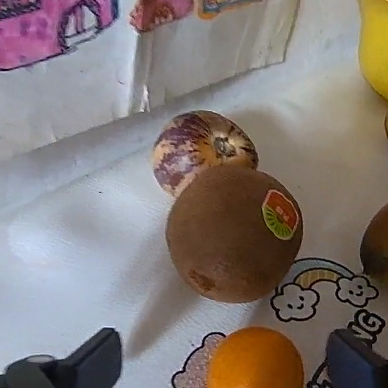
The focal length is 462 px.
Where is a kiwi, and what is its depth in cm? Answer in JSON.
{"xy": [234, 234], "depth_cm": 17.3}
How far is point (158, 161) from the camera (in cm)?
22.8
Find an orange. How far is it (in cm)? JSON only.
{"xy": [255, 376], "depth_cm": 14.5}
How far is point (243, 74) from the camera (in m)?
0.344
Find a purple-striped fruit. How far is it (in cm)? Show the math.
Position in the image: (204, 152)
Edge pixels: (152, 165), (244, 132)
Size in the image = √((244 − 152)² + (165 − 132)²) = 98 px
Physical size ≈ 5.1 cm
Distance from the camera = focal length × physical size / size in the image = 462 × 5.1 / 98 = 24.0 cm
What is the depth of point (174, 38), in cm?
24.4
